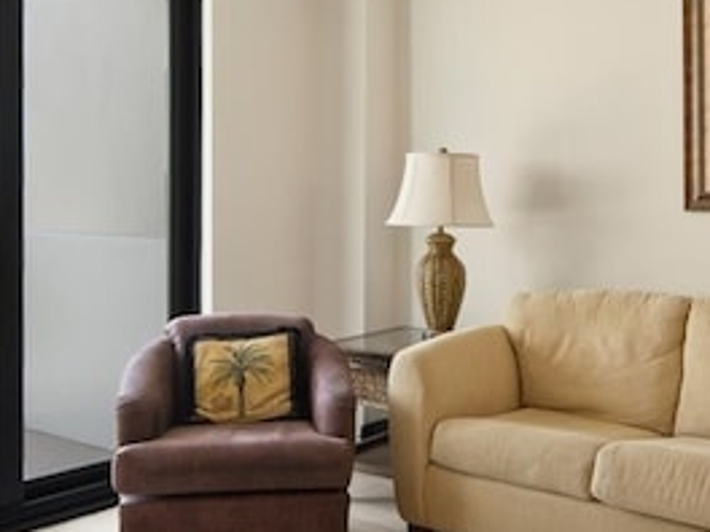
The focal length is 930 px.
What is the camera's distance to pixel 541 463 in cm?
290

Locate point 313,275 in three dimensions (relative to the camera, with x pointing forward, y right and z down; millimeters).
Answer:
(4679, -199, 38)

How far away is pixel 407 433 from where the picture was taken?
3.22 metres

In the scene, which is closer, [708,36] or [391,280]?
[708,36]

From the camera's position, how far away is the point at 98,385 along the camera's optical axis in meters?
4.62

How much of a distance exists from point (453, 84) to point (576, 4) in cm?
72

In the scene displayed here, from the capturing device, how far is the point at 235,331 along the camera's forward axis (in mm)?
3576

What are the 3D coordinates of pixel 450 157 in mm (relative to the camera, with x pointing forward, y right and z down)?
(3802, 401, -456)

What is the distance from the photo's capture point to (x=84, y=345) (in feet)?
15.3

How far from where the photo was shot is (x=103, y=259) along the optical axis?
4.58 metres

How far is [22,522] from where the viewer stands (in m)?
3.69

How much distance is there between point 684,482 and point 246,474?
1.33m

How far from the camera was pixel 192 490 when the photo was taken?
302 centimetres

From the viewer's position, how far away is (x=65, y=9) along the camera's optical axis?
471 centimetres

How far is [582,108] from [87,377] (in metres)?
2.67

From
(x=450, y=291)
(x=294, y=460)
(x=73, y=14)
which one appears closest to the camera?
(x=294, y=460)

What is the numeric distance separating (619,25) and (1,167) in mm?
2481

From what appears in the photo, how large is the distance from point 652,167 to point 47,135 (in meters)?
2.93

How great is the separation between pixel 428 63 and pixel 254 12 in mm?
855

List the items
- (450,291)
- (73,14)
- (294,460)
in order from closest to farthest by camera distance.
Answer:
(294,460) → (450,291) → (73,14)

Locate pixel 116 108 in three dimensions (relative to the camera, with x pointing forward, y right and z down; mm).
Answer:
(4567, -1148, -775)

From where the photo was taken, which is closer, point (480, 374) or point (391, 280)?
point (480, 374)
